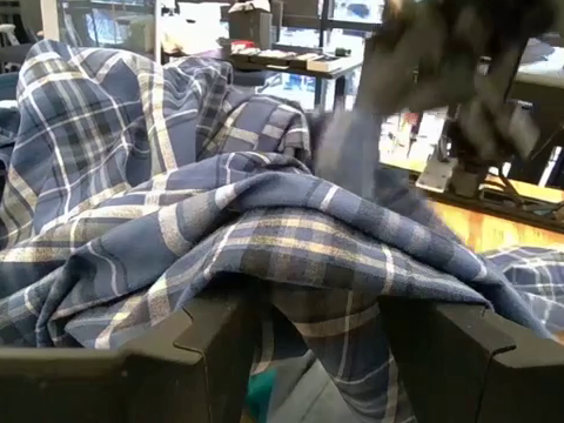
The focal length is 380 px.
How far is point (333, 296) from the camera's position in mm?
97

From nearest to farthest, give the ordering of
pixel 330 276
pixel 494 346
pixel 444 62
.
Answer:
pixel 494 346, pixel 330 276, pixel 444 62

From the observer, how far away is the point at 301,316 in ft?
0.327

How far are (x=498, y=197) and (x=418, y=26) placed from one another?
1.838 feet

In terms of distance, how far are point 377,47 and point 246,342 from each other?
0.686 ft

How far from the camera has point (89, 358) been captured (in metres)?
0.035

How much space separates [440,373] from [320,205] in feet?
0.137

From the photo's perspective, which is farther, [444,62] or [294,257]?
[444,62]

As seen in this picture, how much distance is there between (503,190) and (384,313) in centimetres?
69.0

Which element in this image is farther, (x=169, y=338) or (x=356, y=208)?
(x=356, y=208)

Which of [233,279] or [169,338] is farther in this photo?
[233,279]

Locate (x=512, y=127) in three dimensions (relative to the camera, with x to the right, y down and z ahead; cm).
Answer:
(15.1, -5.5, 24.9)

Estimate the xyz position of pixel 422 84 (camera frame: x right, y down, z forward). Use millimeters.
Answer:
(84, -76, 227)

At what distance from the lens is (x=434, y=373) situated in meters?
0.072

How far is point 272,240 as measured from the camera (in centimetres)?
8.2

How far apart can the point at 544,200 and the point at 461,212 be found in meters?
0.145

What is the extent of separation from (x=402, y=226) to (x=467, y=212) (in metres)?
0.637

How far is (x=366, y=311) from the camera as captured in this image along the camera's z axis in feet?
0.323

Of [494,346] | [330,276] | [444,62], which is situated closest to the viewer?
[494,346]

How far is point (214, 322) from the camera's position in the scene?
68mm

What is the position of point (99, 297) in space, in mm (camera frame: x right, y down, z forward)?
(-51, 24, 104)

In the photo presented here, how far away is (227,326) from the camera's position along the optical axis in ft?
0.223

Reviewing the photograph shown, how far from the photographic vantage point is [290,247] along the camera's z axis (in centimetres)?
8.0
